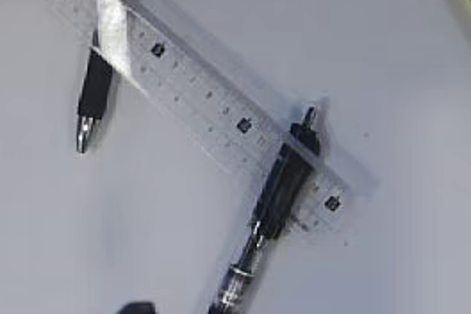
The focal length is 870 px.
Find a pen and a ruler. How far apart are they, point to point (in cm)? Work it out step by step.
Pen: pixel (291, 170), depth ≈ 36.3 cm
Ruler: pixel (232, 129), depth ≈ 36.8 cm
Difference in the image plane ≈ 3.0 cm
Depth difference = 36.8 − 36.3 = 0.5 cm
Straight-line distance = √(difference in the image plane² + depth difference²) = √(3.0² + 0.5²) = 3.0 cm
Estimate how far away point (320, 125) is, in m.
0.374
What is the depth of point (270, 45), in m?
0.379
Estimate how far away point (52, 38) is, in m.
0.392
